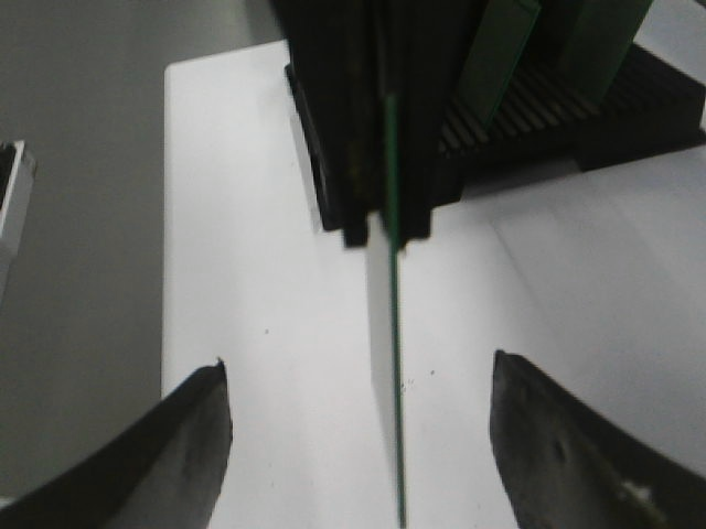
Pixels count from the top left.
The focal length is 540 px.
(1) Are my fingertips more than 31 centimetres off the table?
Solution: no
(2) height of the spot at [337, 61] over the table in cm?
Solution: approx. 20.9 centimetres
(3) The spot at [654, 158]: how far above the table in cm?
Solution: approx. 0.0 centimetres
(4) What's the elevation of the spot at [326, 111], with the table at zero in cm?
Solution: approx. 20.0 centimetres
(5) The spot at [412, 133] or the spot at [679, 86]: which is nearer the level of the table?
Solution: the spot at [679, 86]
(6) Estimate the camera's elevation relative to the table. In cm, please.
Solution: approx. 25.7 centimetres
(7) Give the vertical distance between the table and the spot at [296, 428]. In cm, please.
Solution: approx. 0.0 centimetres
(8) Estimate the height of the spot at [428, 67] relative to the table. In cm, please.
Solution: approx. 20.6 centimetres
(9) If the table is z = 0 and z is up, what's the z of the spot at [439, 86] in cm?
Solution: approx. 20.3 centimetres
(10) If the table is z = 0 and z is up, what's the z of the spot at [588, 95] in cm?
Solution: approx. 3.8 centimetres
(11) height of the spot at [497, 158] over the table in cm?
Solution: approx. 2.5 centimetres
